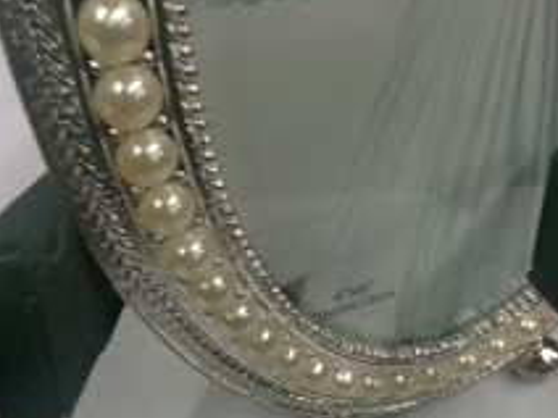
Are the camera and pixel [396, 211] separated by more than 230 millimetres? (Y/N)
N

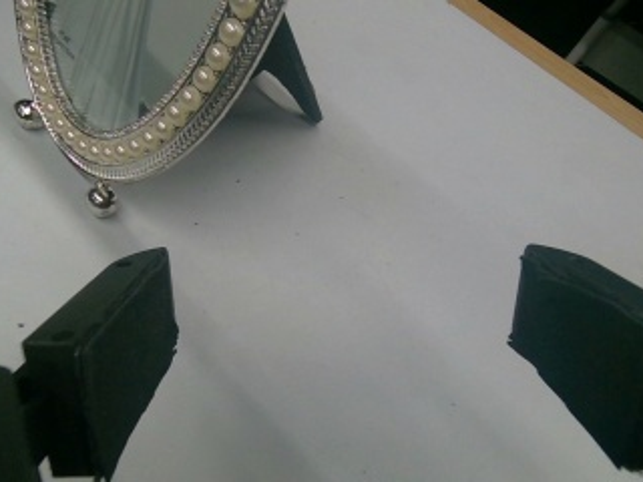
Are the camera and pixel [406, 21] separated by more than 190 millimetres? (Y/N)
Y

